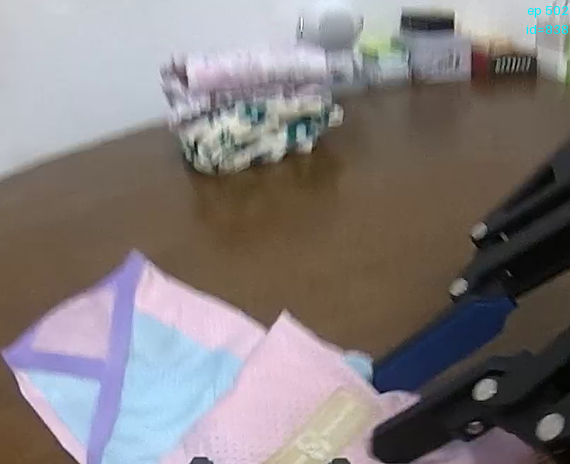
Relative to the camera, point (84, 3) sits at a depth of 60.8 centimeters.
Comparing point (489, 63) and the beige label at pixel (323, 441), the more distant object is point (489, 63).
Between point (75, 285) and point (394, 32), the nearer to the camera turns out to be point (75, 285).
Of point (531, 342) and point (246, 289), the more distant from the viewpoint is point (246, 289).
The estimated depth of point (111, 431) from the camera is 22.1 centimeters.
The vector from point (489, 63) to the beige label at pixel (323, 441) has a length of 70.3 centimeters.
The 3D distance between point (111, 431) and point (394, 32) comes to 71.8 centimeters.
